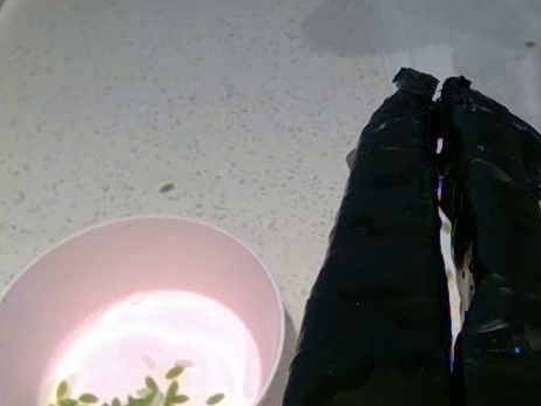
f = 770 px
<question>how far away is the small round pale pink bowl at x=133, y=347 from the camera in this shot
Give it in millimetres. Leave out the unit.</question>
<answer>353</answer>
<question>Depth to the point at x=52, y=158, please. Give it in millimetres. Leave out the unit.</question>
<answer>438</answer>
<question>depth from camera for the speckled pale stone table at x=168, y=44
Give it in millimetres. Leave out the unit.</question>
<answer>498</answer>
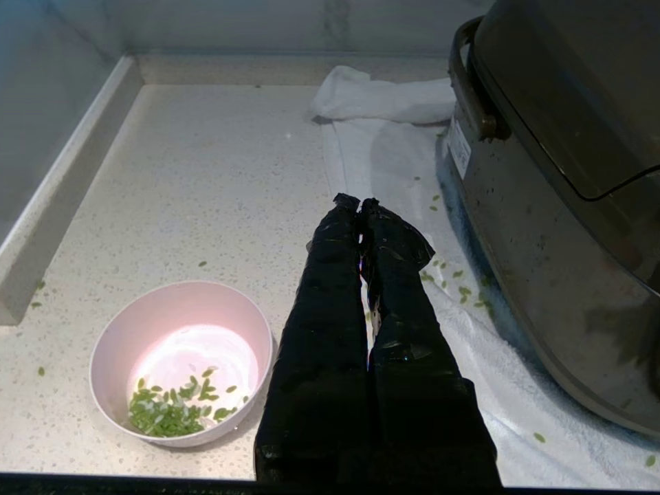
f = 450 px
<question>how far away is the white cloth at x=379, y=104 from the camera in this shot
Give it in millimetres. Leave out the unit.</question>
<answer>568</answer>
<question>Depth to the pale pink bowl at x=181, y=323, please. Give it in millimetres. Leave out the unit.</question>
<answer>343</answer>
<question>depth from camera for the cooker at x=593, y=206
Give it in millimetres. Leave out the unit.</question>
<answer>228</answer>
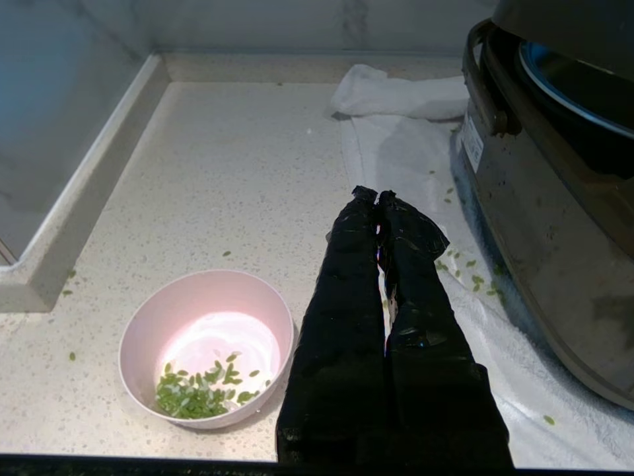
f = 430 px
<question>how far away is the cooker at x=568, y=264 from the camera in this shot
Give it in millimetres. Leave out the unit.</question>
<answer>258</answer>
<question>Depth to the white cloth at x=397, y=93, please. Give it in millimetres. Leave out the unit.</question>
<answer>568</answer>
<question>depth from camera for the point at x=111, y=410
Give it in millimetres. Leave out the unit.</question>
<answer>310</answer>
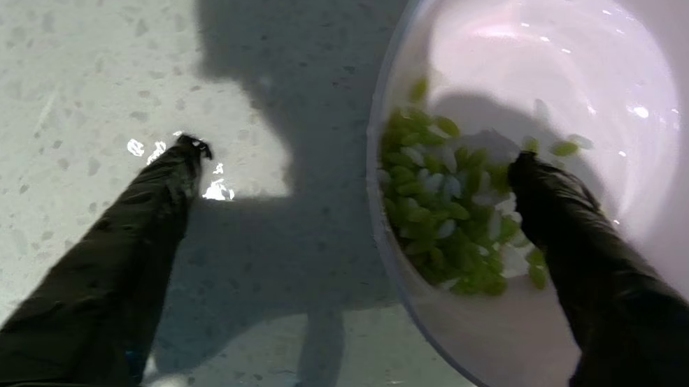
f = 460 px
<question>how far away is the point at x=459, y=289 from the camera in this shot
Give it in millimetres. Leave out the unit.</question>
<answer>123</answer>
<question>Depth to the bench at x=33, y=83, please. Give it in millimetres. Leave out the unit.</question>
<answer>122</answer>
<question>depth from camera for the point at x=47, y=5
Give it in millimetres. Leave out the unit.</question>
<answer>120</answer>
